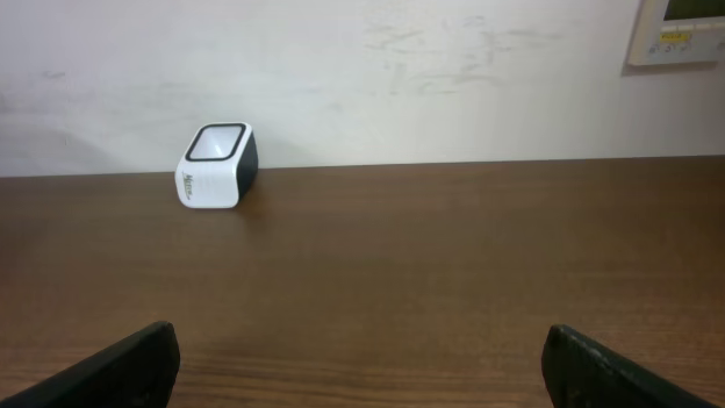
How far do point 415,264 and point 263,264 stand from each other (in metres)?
0.17

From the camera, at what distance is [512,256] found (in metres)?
0.39

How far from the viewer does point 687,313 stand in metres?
0.31

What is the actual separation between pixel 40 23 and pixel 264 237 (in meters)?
0.50

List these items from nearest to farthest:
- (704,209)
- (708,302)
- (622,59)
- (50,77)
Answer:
1. (708,302)
2. (704,209)
3. (622,59)
4. (50,77)

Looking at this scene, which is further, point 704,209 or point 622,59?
point 622,59

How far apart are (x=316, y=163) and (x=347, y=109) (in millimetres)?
108

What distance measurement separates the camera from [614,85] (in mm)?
543

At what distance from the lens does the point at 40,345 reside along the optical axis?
0.33 metres

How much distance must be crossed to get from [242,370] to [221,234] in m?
0.22

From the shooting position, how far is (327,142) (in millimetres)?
621

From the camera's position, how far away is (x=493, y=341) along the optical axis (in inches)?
11.88

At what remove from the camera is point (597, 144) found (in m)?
0.59

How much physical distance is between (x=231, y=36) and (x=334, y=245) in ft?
1.17

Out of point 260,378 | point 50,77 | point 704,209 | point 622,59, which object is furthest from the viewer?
point 50,77

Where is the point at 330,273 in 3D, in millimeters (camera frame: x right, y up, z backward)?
(-33, -72, -389)

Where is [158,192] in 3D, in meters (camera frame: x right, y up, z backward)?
(-0.327, 0.018, -0.599)

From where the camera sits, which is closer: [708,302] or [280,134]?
[708,302]

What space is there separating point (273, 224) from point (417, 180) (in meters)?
0.22

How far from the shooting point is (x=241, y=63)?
569 mm

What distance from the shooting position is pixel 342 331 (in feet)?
1.05

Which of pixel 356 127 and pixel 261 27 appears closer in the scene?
pixel 261 27

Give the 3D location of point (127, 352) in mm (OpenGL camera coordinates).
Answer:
(-48, -30, -75)
